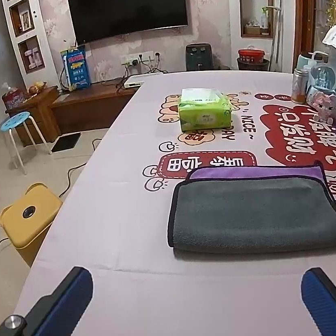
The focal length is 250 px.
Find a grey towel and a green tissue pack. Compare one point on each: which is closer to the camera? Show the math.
Grey towel: pixel (257, 212), depth ≈ 41.2 cm
Green tissue pack: pixel (204, 114), depth ≈ 60.6 cm
Comparison: 41.2 < 60.6
Answer: grey towel
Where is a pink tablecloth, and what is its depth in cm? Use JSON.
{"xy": [195, 309], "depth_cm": 31.8}
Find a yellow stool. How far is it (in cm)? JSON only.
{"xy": [29, 217], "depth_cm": 88.7}
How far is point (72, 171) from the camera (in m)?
1.843
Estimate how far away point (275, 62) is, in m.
1.891
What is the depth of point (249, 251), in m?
0.364
